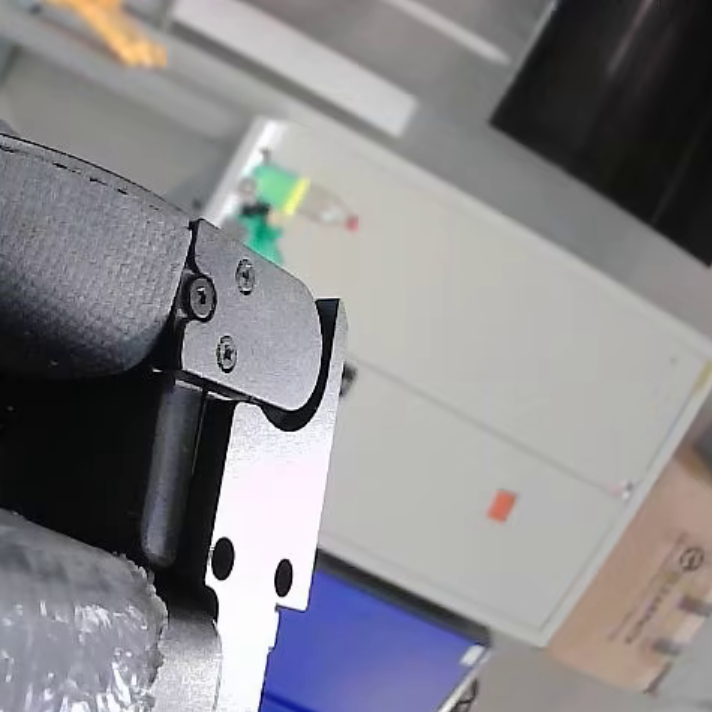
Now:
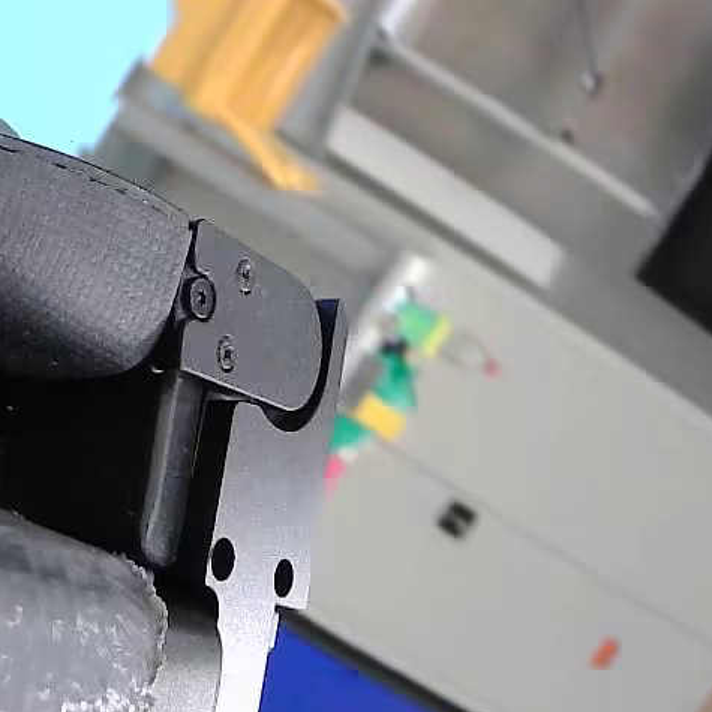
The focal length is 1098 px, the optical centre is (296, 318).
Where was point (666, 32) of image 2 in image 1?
out of view
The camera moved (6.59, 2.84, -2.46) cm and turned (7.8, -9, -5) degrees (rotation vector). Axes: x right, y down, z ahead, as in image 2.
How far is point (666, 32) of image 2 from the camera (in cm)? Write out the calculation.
Same point in image 1: out of view, so can't triangulate
Estimated depth ≈ 221.3 cm
